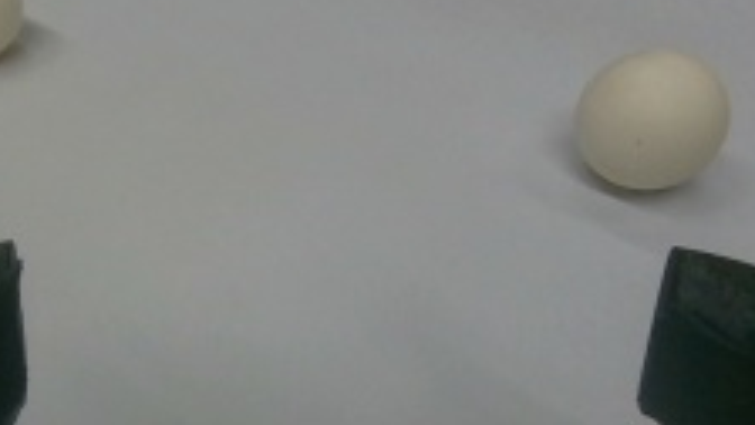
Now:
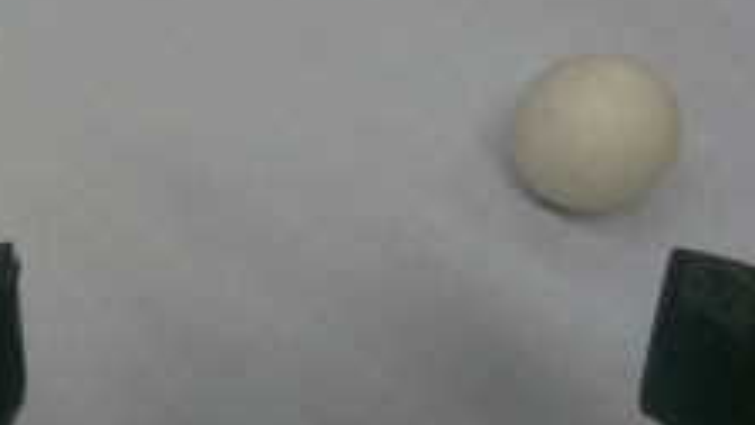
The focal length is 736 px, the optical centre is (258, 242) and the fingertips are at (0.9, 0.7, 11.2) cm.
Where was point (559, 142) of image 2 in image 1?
[620, 117]
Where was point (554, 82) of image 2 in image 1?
[615, 71]
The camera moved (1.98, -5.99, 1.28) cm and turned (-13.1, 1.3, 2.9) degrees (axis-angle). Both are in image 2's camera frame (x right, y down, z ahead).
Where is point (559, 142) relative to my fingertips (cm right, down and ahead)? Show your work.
Match in image 1: (620, 117)
Lens distortion: small
Without the rotation = (620, 117) rotated by (13.1, -1.3, -2.9) degrees = (613, -83)
Disparity in y = -83 - 142 = -225 px
Pixels from centre = -83 - 242 = -325 px
Depth = (focal length * move down - pixels from centre * move ahead) / disparity = (736 * (-5.99) - (-325) * 1.28) / (-225) = (-4408.64 - (-416)) / (-225) = -3992.64 / (-225) = 17.7 cm
Right of the camera = (x - centre x) * depth / focal length = (559 - 258) * 17.7 / 736 = 7.2 cm
Down from the camera = (y - centre y) * depth / focal length = (142 - 242) * 17.7 / 736 = -2.4 cm
Offset = (right, down, depth) - fingertips = (7.2, -2.4, 17.7) - (0.9, 0.7, 11.2) = (6.3, -3.1, 6.5) cm
Would the fingertips close on that exact spot? no
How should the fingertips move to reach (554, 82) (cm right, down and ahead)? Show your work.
Match in image 1: (615, 71)
Lens distortion: small
Without the rotation = (615, 71) rotated by (13.1, -1.3, -2.9) degrees = (611, -136)
Disparity in y = -136 - 82 = -218 px
Pixels from centre = -136 - 242 = -378 px
Depth = (focal length * move down - pixels from centre * move ahead) / disparity = (736 * (-5.99) - (-378) * 1.28) / (-218) = (-4408.64 - (-483.84)) / (-218) = -3924.8 / (-218) = 18.0 cm
Right of the camera = (x - centre x) * depth / focal length = (554 - 258) * 18.0 / 736 = 7.2 cm
Down from the camera = (y - centre y) * depth / focal length = (82 - 242) * 18.0 / 736 = -3.9 cm
Offset = (right, down, depth) - fingertips = (7.2, -3.9, 18.0) - (0.9, 0.7, 11.2) = (6.3, -4.6, 6.8) cm
Would the fingertips close on that exact spot? no
